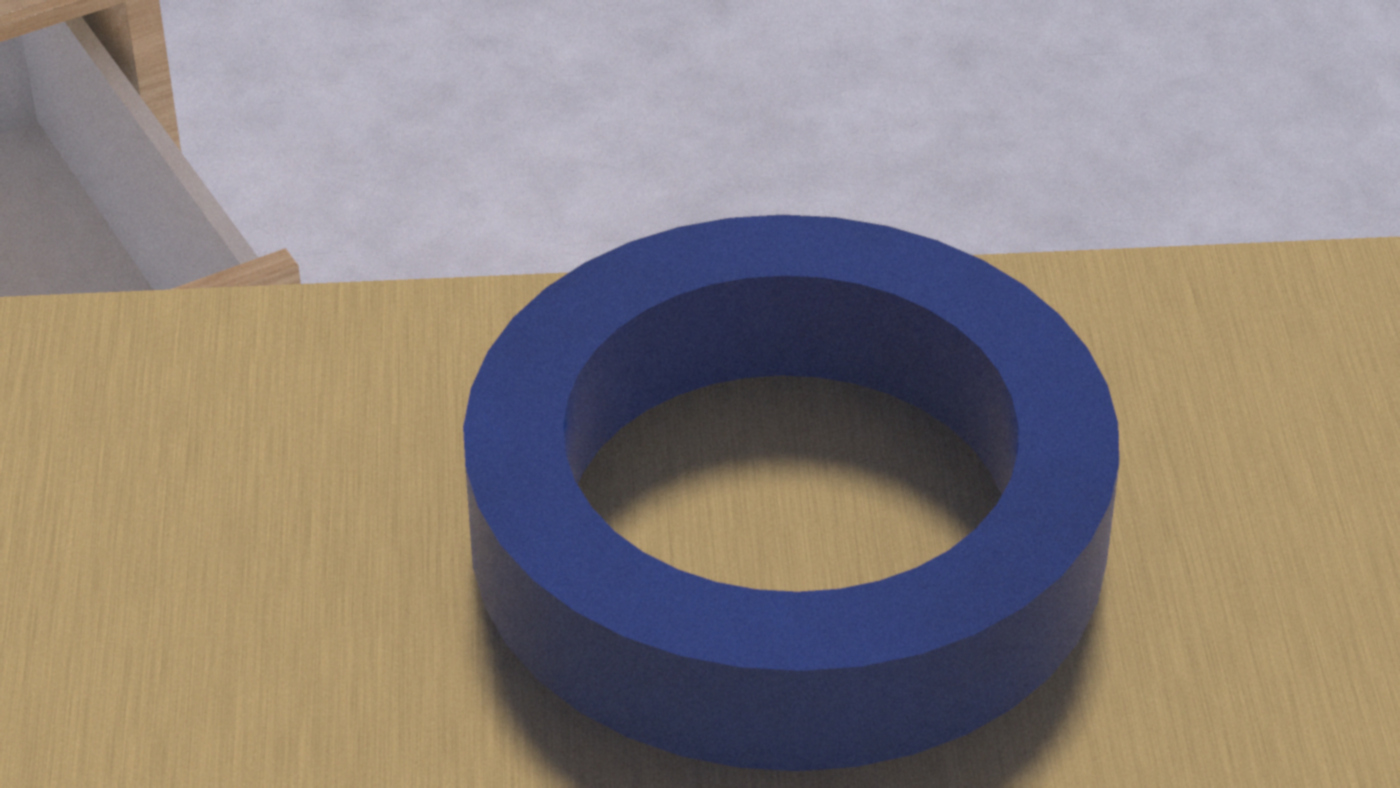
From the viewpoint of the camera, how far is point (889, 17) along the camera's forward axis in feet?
6.921

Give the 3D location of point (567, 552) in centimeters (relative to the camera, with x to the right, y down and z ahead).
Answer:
(-2.1, 2.5, 50.2)

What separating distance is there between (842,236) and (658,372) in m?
0.041

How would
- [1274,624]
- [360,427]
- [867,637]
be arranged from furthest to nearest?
[360,427] > [1274,624] > [867,637]

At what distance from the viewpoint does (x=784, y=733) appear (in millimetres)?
494

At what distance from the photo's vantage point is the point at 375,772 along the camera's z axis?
50.0 centimetres

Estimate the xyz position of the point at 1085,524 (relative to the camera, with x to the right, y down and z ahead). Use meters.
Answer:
(0.062, 0.021, 0.506)

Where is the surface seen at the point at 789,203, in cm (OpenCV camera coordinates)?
(5.6, -12.0, 196.7)

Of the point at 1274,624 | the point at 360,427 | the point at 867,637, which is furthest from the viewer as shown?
the point at 360,427

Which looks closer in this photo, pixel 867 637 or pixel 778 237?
pixel 867 637

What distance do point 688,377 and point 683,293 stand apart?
0.067 ft

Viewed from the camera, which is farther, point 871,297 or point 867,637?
point 871,297

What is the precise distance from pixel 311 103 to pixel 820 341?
1517 mm

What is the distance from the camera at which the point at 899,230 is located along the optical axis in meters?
0.560

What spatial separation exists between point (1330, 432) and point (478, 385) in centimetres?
15.2

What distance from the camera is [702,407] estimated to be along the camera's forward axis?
561mm

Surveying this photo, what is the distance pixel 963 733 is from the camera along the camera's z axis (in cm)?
50.5

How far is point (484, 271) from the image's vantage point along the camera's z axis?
6.299ft

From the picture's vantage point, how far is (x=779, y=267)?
21.75 inches

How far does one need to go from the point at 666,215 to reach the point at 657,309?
4.645ft

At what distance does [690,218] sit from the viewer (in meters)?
1.957

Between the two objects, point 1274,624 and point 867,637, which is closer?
point 867,637

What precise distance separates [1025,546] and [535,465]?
8.1cm
